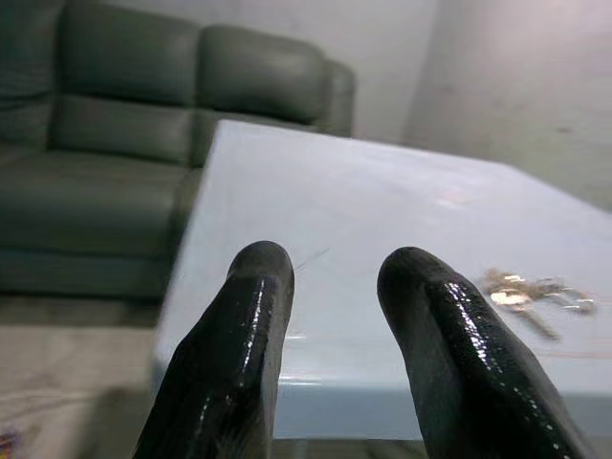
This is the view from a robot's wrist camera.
depth from camera for the surface at <429, 324>
Answer in inches. Roughly is fine. -> Roughly 3 inches from the viewpoint.
Where along the depth axis is the keys at <531, 291>, counting from the camera? Answer in inches. Roughly is fine. -> Somewhere near 14 inches.
Which object, the surface at <338, 418> or the surface at <382, 172>, has more distance to the camera? -> The surface at <382, 172>, I'd say.
